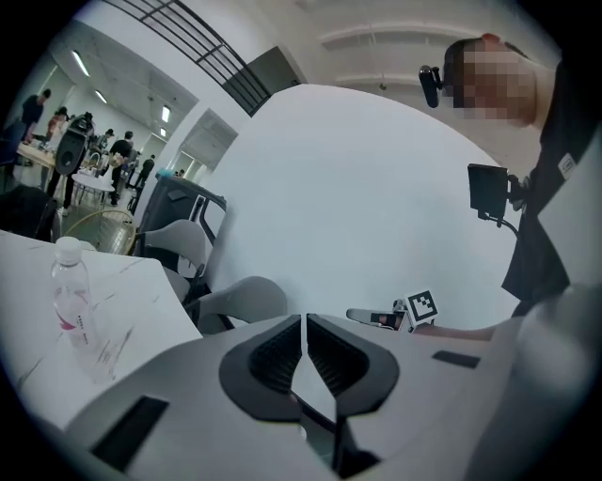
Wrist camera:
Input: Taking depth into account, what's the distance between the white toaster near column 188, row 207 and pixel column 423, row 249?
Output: No white toaster visible.
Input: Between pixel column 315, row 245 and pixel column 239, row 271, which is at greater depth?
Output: Pixel column 239, row 271.
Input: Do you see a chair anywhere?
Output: Yes.
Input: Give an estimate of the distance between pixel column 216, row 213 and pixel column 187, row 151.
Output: Approximately 521.1 centimeters.
